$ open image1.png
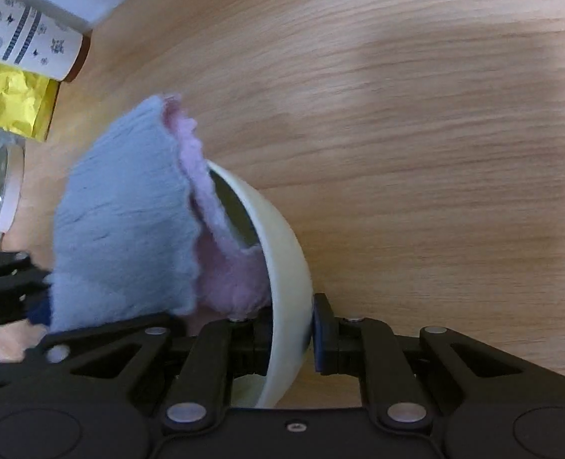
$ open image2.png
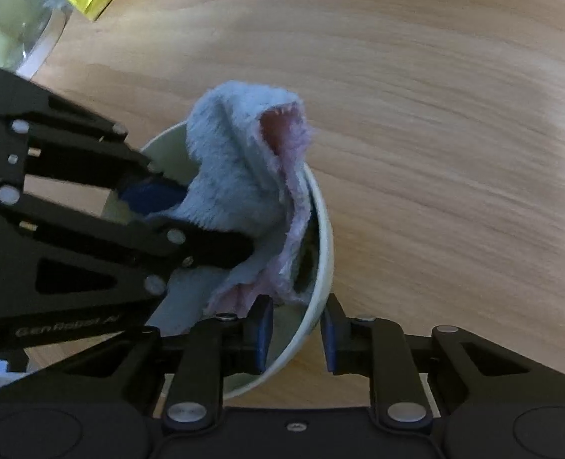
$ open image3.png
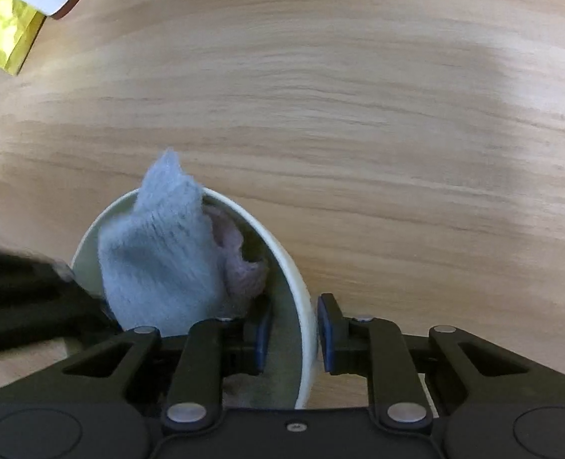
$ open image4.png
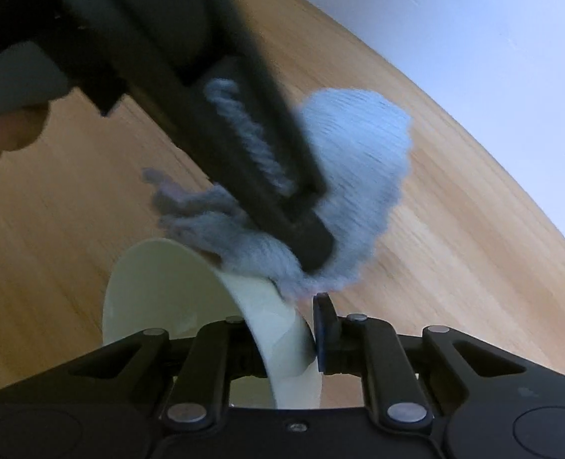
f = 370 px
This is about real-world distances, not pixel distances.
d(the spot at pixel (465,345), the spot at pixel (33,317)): 0.258 m
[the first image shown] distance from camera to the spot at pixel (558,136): 0.125 m
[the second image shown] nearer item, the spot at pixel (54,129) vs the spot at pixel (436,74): the spot at pixel (54,129)
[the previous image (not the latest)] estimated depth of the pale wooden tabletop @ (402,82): 0.183 m
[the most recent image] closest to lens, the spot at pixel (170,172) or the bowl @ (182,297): the bowl @ (182,297)
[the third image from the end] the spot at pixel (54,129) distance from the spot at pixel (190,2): 0.261 m
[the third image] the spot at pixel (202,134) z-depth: 0.225 m
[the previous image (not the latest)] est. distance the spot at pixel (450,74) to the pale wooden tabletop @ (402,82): 0.027 m
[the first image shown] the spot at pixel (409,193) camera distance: 0.163 m
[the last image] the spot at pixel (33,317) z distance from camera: 0.216 m
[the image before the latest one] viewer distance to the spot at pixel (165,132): 0.237 m
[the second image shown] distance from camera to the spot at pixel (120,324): 0.098 m
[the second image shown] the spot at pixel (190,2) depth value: 0.308 m
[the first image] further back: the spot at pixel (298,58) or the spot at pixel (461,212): the spot at pixel (298,58)
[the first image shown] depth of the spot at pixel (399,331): 0.159 m
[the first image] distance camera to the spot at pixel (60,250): 0.121 m
